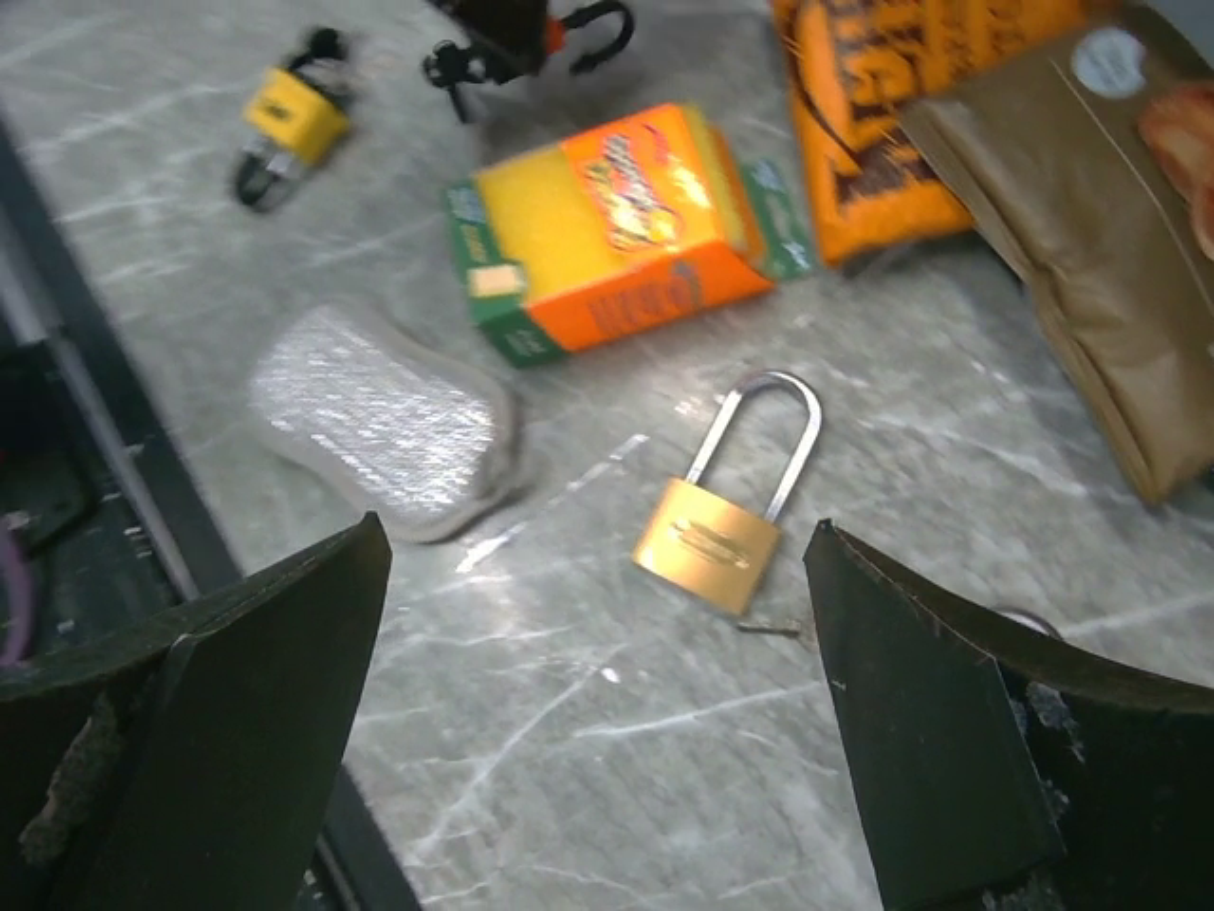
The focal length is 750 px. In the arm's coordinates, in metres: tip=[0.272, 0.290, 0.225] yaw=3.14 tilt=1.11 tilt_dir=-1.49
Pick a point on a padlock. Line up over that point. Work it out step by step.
Padlock: pixel (706, 545)
Spot straight below the gripper: (685, 590)
Error right in the picture ≈ 0.010 m
Error up in the picture ≈ 0.020 m
Picture right, in the arm's axes = (cos(yaw), sin(yaw)) = (cos(3.14), sin(3.14)) = (-1.000, 0.002)
Picture up, in the arm's axes = (-sin(yaw), cos(yaw)) = (-0.002, -1.000)
Move = error right * picture right + error up * picture up = 0.010 * (-1.000, 0.002) + 0.020 * (-0.002, -1.000) = (-0.010, -0.020) m
Target = tip + move = (0.272, 0.290) + (-0.010, -0.020) = (0.262, 0.270) m
Distance to move = sqrt((-0.010)^2 + (-0.020)^2) = 0.022 m
Lined up to begin with (within 0.02 m)? 0.022 >= 0.02, so no
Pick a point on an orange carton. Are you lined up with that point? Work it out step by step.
Orange carton: pixel (613, 232)
Spot straight below the gripper: (685, 590)
Error right in the picture ≈ -0.022 m
Error up in the picture ≈ 0.150 m
Picture right, in the arm's axes = (cos(yaw), sin(yaw)) = (cos(3.14), sin(3.14)) = (-1.000, 0.002)
Picture up, in the arm's axes = (-sin(yaw), cos(yaw)) = (-0.002, -1.000)
Move = error right * picture right + error up * picture up = -0.022 * (-1.000, 0.002) + 0.150 * (-0.002, -1.000) = (0.022, -0.150) m
Target = tip + move = (0.272, 0.290) + (0.022, -0.150) = (0.294, 0.140) m
Distance to move = sqrt(0.022^2 + (-0.150)^2) = 0.152 m
Lined up (within 0.02 m)? 0.152 >= 0.02, so no
